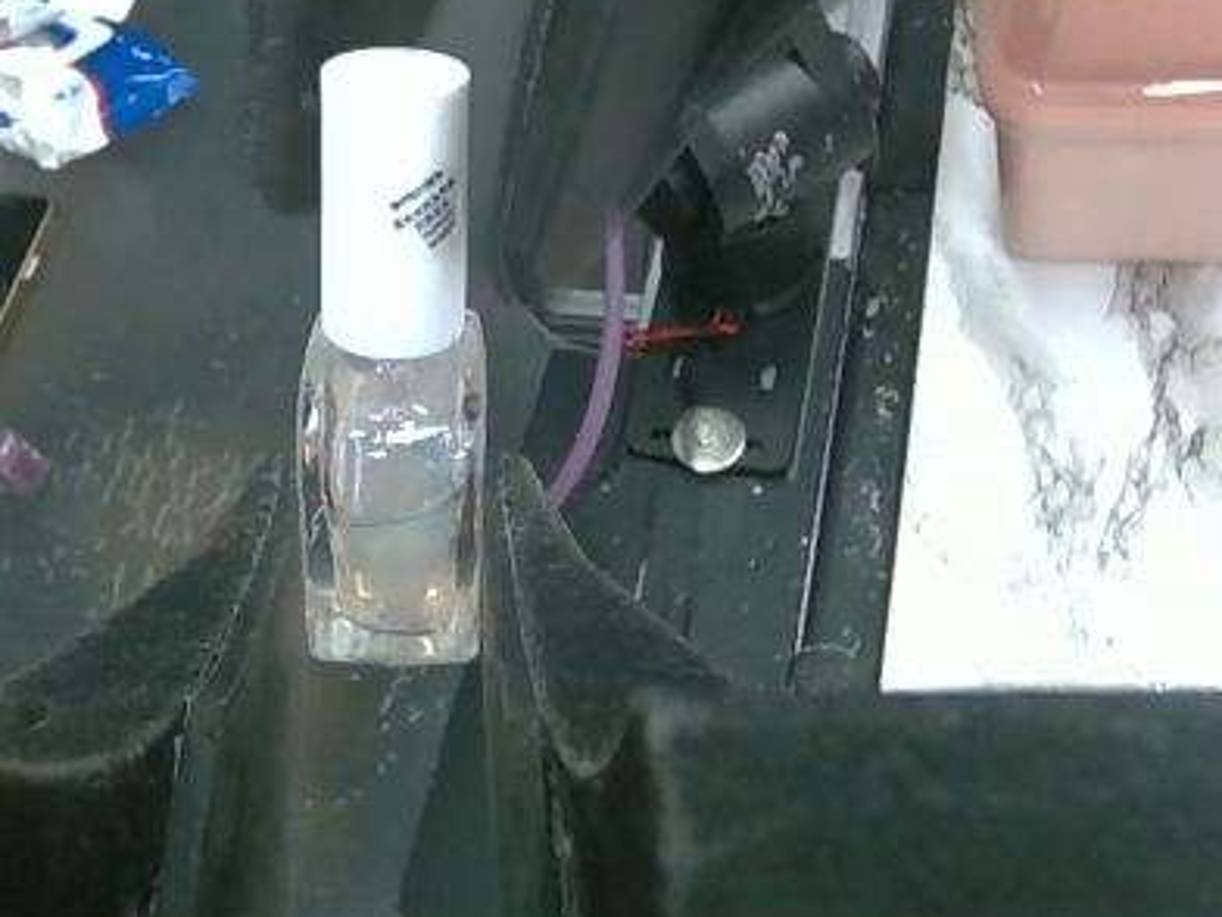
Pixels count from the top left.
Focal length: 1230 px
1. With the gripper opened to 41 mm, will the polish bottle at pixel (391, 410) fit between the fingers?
Yes
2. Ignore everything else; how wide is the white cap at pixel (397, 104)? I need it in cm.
1.5 cm
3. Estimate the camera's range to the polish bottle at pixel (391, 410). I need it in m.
0.130 m
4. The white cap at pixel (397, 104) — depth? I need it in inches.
4.7 in
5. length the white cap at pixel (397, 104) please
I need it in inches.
1.3 in
